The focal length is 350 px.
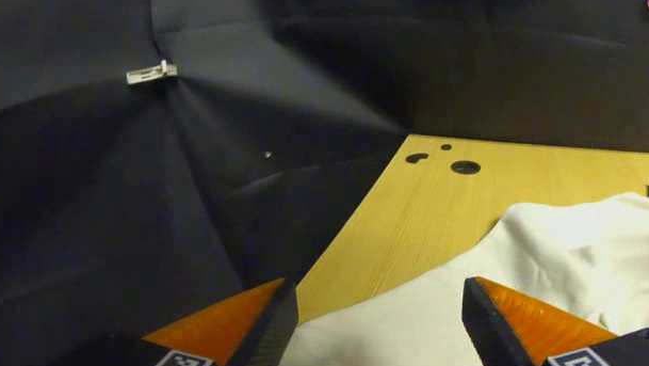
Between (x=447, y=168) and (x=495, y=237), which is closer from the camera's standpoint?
(x=495, y=237)

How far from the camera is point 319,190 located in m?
0.705

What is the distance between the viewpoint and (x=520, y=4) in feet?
1.314

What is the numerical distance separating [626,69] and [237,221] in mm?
812

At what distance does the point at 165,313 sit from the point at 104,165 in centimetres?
33.2

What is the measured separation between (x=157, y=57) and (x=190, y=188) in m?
0.277

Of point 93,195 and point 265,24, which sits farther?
point 265,24

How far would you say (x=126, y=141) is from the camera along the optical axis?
49.6 centimetres

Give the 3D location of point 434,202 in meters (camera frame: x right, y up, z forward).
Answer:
(0.159, -0.035, 0.481)

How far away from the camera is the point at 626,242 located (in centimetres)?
29.3

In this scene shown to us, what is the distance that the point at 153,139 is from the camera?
53.9 cm

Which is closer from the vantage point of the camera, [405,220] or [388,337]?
[388,337]

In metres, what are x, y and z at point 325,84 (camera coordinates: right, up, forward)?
(-0.001, 0.215, 0.637)

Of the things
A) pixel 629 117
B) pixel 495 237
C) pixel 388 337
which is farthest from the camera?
pixel 629 117

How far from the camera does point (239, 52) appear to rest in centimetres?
58.2

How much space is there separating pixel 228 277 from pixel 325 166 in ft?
1.151

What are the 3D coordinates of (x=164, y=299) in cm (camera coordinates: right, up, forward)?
(-31.4, -26.3, 57.7)

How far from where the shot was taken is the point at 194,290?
0.634 m

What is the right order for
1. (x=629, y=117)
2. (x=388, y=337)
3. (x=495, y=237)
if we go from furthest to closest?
(x=629, y=117) > (x=495, y=237) > (x=388, y=337)

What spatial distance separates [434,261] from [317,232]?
385 mm

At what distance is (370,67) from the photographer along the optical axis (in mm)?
591

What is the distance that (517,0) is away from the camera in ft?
1.306

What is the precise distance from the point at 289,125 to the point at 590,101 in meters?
0.579
